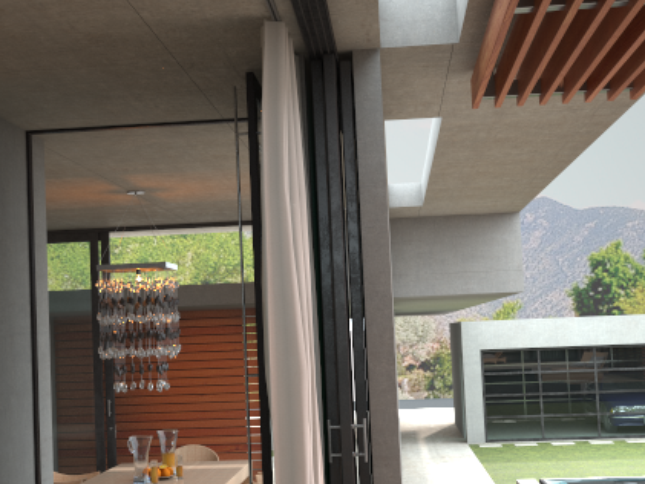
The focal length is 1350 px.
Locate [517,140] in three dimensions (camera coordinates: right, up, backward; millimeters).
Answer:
(1361, 718, -9628)

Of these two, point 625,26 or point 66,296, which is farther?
point 66,296

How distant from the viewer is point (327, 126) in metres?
6.06

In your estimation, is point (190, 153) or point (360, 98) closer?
point (360, 98)

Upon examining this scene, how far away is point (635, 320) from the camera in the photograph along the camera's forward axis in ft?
102

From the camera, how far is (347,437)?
19.6 feet

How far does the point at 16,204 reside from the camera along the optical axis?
7.82 metres

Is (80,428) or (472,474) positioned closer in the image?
(80,428)

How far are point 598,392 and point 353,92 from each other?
84.6 feet

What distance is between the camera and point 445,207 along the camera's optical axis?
14781 millimetres

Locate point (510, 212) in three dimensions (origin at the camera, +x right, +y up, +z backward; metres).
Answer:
(2.16, 0.35, -15.78)

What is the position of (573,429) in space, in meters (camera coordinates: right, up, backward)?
(5.67, -4.25, -31.30)

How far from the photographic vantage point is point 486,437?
31343mm

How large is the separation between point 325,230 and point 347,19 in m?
1.03

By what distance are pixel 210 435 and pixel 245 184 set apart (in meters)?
8.00

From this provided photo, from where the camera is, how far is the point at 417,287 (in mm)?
15813

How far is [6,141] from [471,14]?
3.18m

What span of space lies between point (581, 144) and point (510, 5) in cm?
548

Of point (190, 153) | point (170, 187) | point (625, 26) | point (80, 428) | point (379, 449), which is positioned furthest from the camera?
point (80, 428)

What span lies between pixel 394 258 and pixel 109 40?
10280 millimetres

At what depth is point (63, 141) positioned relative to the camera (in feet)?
28.3

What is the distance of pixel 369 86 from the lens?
6.23 m

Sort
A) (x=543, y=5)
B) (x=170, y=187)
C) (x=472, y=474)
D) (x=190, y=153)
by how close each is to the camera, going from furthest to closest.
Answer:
1. (x=472, y=474)
2. (x=170, y=187)
3. (x=190, y=153)
4. (x=543, y=5)
